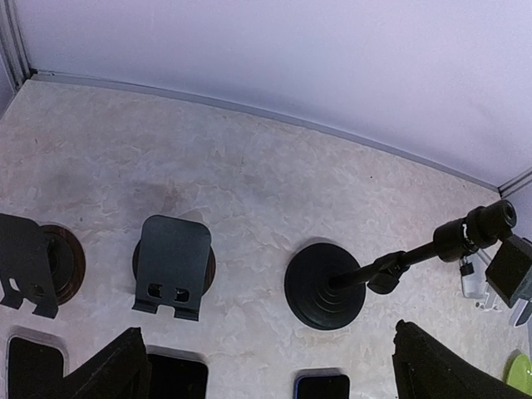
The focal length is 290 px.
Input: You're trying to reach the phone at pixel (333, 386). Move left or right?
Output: Going by the photo, right.
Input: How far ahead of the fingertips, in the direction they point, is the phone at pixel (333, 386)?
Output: Still 4.1 inches.
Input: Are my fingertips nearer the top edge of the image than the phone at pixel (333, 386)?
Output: Yes.
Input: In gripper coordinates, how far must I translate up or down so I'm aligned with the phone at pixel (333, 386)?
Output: Go 9.4 inches down.
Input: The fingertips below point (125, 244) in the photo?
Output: Yes.
